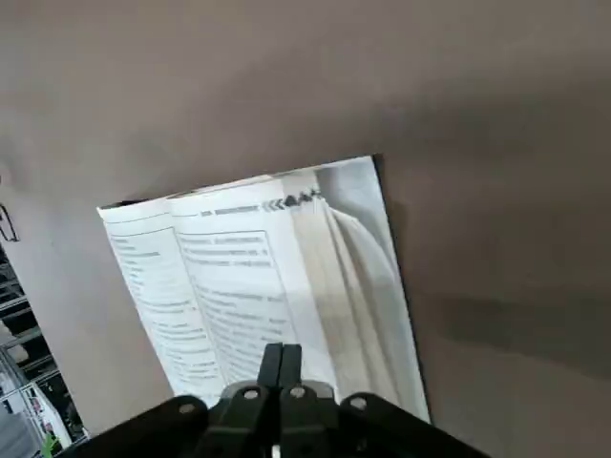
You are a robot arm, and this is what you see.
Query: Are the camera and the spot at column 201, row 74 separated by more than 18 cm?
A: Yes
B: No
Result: A
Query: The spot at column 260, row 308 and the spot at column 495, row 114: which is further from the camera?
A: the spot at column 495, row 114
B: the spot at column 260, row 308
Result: B
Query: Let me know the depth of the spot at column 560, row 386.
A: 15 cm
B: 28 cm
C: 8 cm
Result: A
